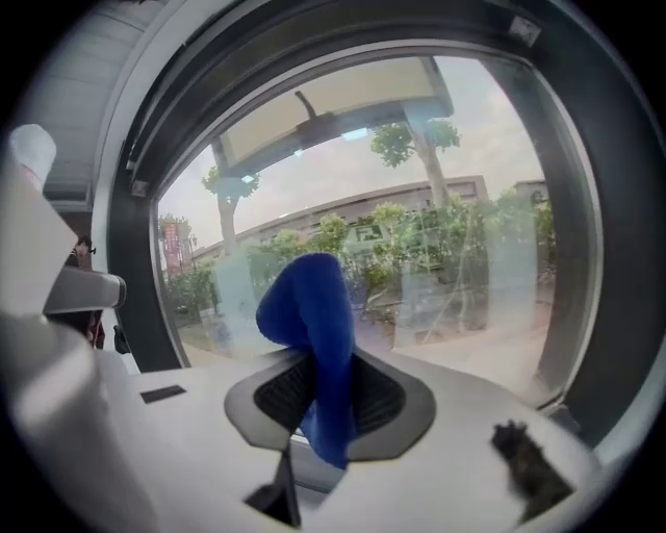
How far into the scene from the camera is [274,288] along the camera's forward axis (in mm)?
109

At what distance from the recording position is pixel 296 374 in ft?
0.243

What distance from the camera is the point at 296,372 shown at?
74 mm

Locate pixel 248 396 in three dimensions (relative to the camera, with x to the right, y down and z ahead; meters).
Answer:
(-0.032, 0.048, 0.045)

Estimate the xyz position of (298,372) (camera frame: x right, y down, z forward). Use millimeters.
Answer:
(-20, 57, 76)

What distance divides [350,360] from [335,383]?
0.055 ft

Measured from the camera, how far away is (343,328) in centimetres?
9.0

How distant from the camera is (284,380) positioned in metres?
0.066

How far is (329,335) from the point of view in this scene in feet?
0.286

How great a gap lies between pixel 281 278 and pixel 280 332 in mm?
41

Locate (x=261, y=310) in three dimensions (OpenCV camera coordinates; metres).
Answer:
(-0.056, 0.033, 0.113)

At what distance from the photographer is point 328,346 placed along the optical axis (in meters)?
0.086

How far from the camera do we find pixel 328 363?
0.084 metres

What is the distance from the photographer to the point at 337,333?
88 mm

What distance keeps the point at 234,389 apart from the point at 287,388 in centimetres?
3.0
